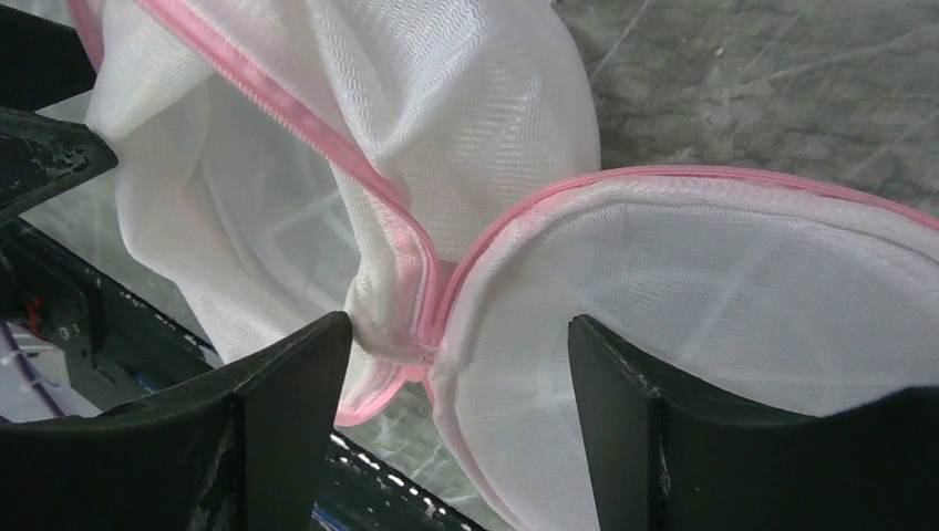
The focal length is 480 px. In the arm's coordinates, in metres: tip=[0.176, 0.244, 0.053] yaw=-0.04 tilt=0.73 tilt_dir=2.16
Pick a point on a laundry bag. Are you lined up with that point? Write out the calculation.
Laundry bag: pixel (330, 129)
Spot straight below the gripper: (460, 323)
Error right in the image ≈ -0.008 m
Error up in the image ≈ 0.059 m
Image right, in the arm's axes = (cos(yaw), sin(yaw)) = (cos(-0.04), sin(-0.04)) = (0.999, -0.040)
Image up, in the arm's axes = (-sin(yaw), cos(yaw)) = (0.040, 0.999)
Move = error right × image right + error up × image up = -0.008 × (0.999, -0.040) + 0.059 × (0.040, 0.999) = (-0.006, 0.059) m
Target = tip + move = (0.176, 0.244) + (-0.006, 0.059) = (0.170, 0.303) m
Length of the move = √((-0.006)² + 0.059²) = 0.059 m
Lined up (within 0.02 m)? 0.059 ≥ 0.02, so no
